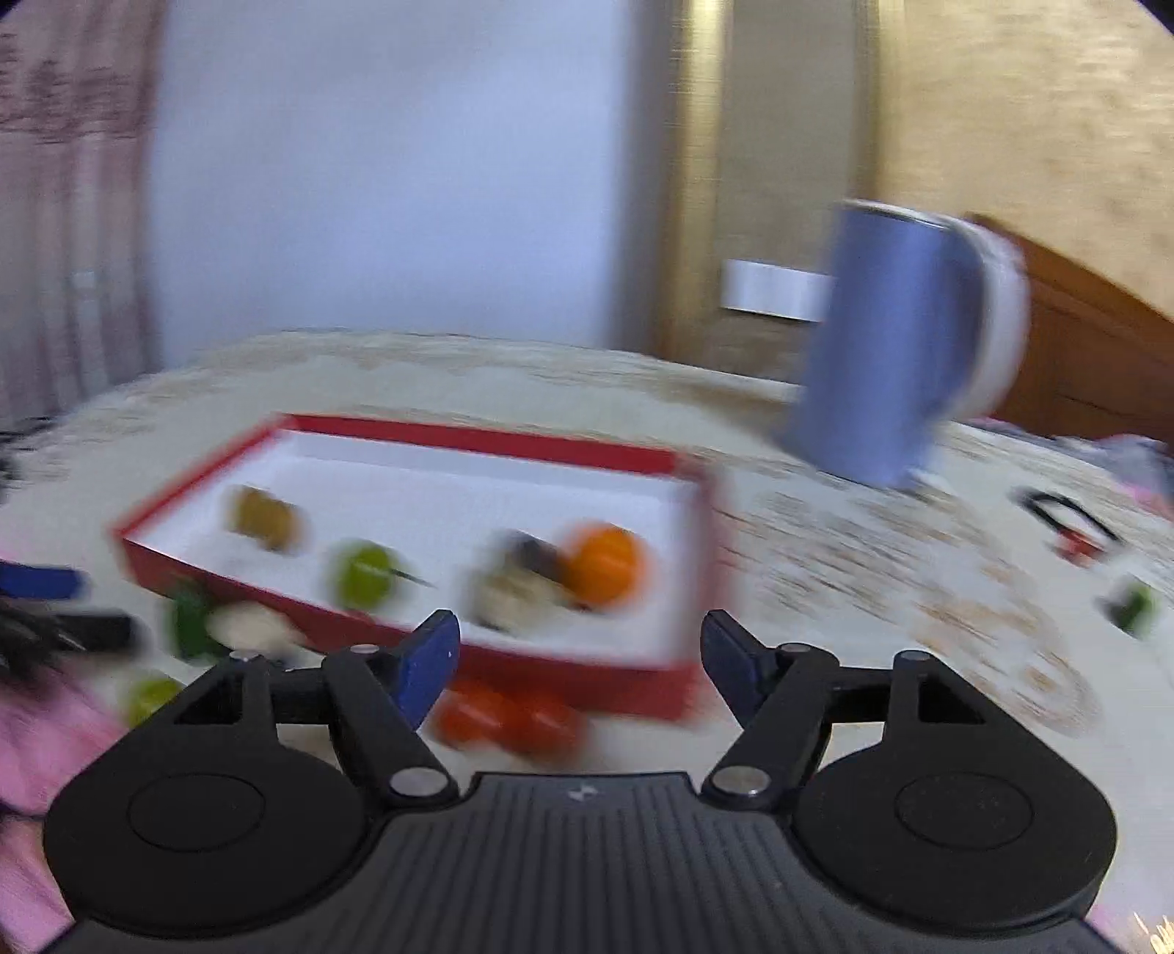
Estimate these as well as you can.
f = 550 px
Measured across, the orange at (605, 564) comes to 1.4 inches.
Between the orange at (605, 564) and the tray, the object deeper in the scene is the tray.
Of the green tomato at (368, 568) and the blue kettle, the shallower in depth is the green tomato.
